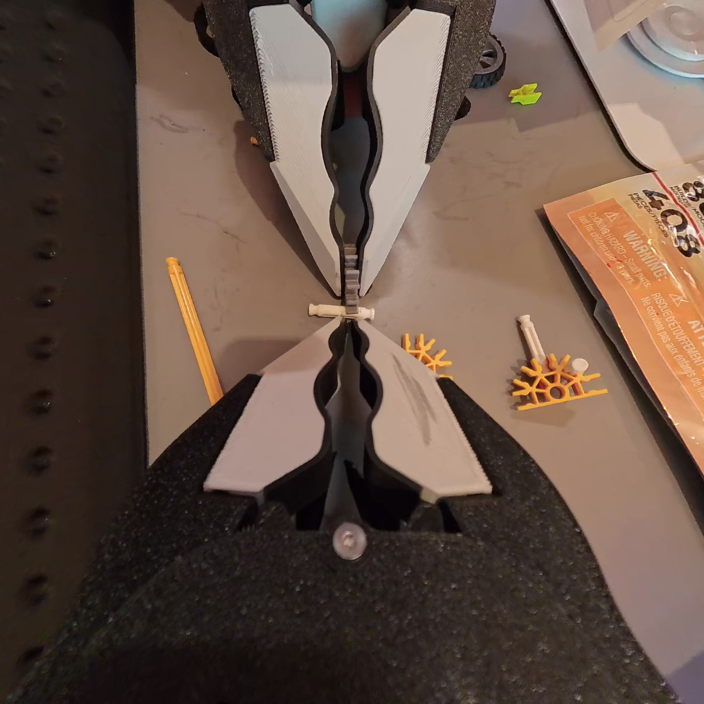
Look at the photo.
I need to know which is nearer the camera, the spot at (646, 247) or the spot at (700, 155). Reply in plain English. The spot at (646, 247) is closer to the camera.
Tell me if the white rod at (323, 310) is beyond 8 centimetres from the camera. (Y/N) Y
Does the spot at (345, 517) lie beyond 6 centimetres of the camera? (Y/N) Y
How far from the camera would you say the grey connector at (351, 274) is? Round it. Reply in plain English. Somewhere near 14 centimetres.
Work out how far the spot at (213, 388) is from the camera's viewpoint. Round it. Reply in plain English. Estimated at 14 centimetres.
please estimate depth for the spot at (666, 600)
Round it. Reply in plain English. The camera is 14 centimetres from the spot at (666, 600).
